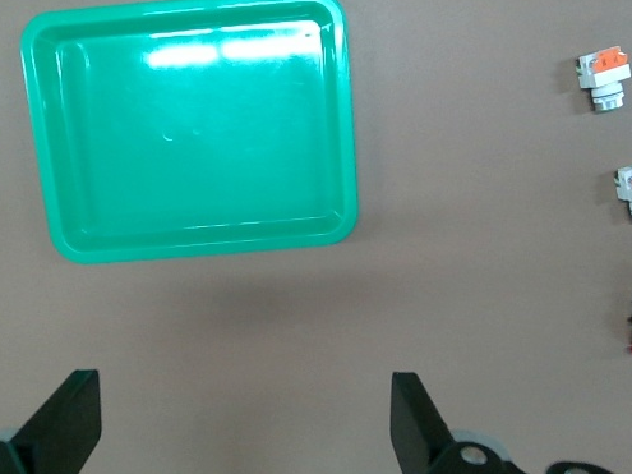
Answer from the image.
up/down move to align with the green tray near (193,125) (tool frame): Up: 105 millimetres
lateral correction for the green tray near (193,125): Left
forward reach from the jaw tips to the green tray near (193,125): 383 millimetres
